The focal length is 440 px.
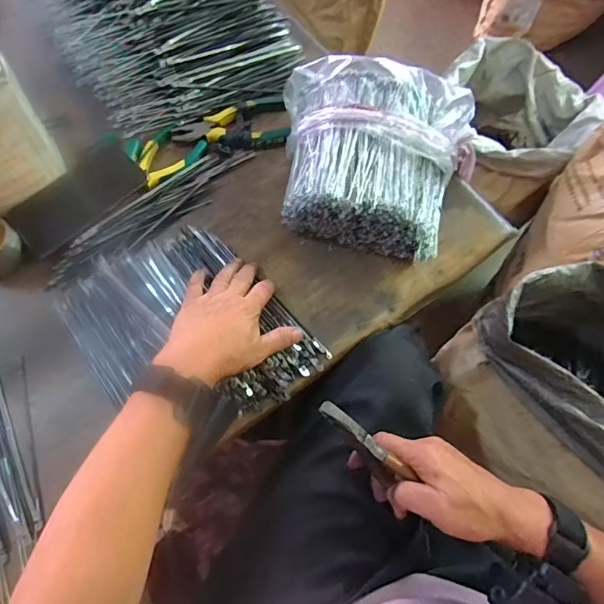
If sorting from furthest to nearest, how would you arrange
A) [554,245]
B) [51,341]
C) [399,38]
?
[399,38], [554,245], [51,341]

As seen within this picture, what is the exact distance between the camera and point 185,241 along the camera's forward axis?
493mm

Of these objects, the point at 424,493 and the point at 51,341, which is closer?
the point at 424,493

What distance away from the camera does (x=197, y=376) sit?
0.343m

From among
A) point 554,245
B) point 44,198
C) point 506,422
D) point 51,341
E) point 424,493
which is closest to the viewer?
point 424,493

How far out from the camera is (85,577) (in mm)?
242

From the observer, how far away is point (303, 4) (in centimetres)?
101.6

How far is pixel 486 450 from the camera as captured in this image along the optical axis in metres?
0.665

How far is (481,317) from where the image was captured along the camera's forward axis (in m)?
0.638

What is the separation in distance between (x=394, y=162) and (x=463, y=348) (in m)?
0.300

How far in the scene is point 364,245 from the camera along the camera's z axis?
516 millimetres

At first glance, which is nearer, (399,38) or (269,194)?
(269,194)

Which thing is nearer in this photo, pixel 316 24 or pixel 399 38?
pixel 316 24

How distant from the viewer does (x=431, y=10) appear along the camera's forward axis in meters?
1.682

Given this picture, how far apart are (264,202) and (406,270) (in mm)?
184

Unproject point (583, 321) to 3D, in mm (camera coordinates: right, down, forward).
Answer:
(429, 30, 731)

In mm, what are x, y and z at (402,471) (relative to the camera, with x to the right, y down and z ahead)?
(81, 139, 376)

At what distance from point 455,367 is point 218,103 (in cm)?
48.1

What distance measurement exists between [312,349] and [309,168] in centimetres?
19.0

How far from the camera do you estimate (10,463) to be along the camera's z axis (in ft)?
1.339

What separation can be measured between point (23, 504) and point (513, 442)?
59.6cm

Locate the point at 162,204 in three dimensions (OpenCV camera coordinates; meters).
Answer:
(-0.167, -0.117, 0.515)

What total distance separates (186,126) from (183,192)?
97 millimetres
